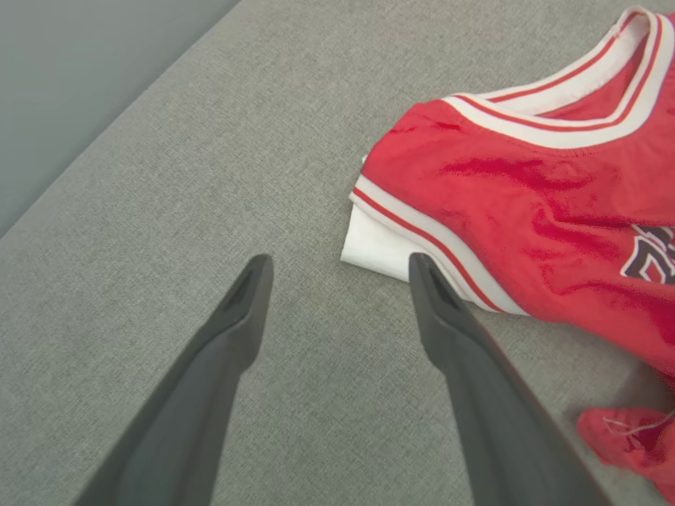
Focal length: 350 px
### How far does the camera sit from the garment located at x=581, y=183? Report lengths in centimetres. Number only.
18.7

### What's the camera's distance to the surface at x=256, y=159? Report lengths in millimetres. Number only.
217

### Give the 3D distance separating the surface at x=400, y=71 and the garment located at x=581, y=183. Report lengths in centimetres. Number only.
12.9

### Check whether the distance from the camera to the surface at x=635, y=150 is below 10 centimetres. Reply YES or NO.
NO.

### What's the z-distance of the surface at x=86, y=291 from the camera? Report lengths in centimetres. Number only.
20.8

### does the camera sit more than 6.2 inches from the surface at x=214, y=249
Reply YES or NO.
YES.

